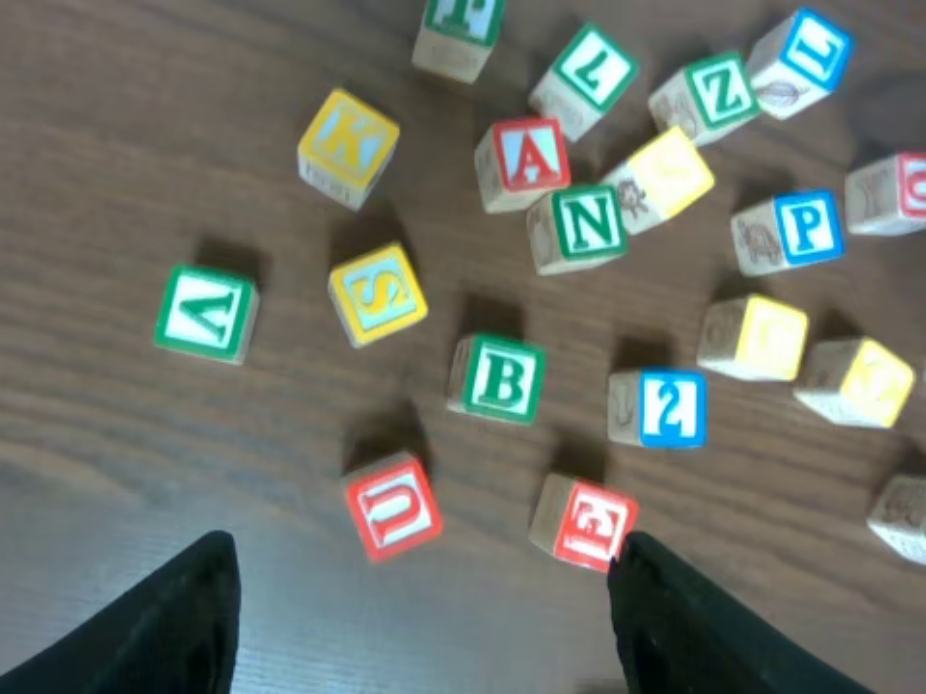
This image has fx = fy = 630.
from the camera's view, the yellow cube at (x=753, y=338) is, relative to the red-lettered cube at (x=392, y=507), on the right.
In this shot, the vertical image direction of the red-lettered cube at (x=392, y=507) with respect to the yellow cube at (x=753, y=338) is down.
